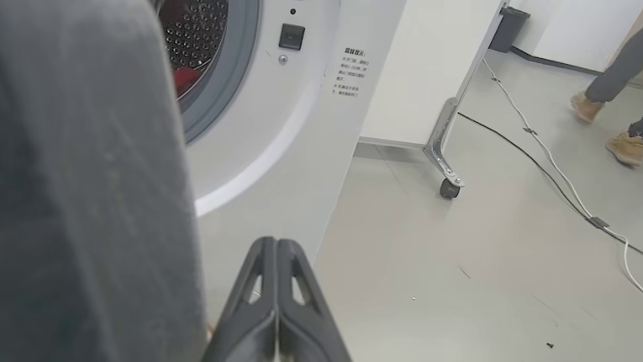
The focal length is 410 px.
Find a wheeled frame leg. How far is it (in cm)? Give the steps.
Position in the image: (452, 184)
Edge pixels: (439, 114), (445, 197)
Apparent size = √((445 - 439)² + (197 - 114)²) = 83 px
True size ≈ 24.1 cm
Distance from the camera = focal length × true size / apparent size = 410 × 24.1 / 83 = 119.0 cm
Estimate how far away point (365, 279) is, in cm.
81.9
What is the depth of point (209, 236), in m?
0.478
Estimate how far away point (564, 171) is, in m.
1.485
